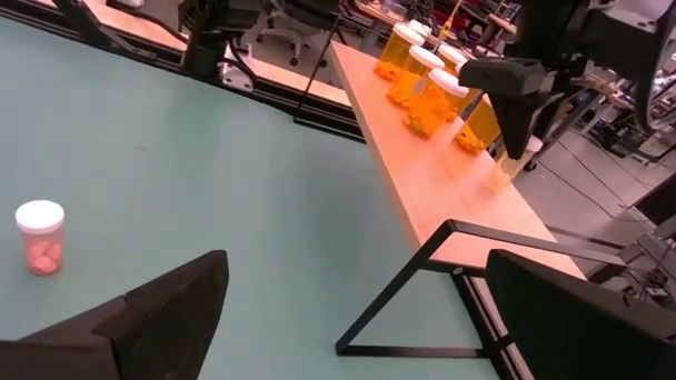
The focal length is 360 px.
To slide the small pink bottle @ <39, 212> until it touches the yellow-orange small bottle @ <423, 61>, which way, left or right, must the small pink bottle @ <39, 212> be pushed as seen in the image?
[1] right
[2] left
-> 1
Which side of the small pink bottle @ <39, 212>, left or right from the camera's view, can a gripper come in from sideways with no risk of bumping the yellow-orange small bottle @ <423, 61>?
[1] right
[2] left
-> 2
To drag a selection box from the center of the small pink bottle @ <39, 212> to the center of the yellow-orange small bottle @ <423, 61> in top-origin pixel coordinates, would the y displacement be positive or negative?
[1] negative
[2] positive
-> 1
